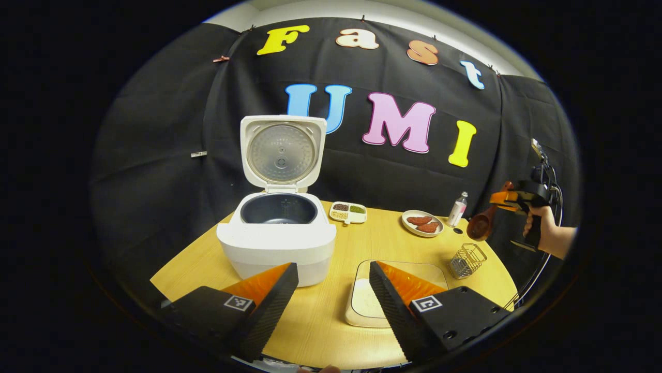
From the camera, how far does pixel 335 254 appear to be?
0.464 metres

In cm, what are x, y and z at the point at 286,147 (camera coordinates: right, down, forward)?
(-12.5, -13.6, 43.6)

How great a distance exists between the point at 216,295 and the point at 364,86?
879 mm

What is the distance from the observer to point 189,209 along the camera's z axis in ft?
2.214

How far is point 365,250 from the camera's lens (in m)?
0.494

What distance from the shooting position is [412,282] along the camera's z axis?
9.5 centimetres

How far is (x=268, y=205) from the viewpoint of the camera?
477 millimetres

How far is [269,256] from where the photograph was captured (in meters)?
0.241

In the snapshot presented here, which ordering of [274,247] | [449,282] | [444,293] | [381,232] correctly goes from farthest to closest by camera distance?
[381,232] > [449,282] > [274,247] > [444,293]

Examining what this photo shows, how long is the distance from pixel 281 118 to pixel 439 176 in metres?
0.828

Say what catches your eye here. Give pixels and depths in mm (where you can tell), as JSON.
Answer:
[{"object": "wire chopstick holder", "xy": [467, 260]}, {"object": "wooden spoon", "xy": [481, 225]}, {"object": "dark inner pot", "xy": [278, 209], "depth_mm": 499}, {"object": "rice cooker", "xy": [276, 243], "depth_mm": 243}, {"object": "wooden worktop", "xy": [320, 316]}]

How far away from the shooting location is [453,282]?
321 millimetres

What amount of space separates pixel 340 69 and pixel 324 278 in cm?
93.8

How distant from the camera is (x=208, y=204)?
2.691 feet

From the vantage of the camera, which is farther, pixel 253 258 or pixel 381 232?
pixel 381 232

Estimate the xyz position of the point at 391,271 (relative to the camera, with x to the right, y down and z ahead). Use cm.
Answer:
(5.1, 7.8, 11.7)

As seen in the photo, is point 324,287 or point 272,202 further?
point 272,202

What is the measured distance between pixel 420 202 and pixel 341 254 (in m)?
0.612
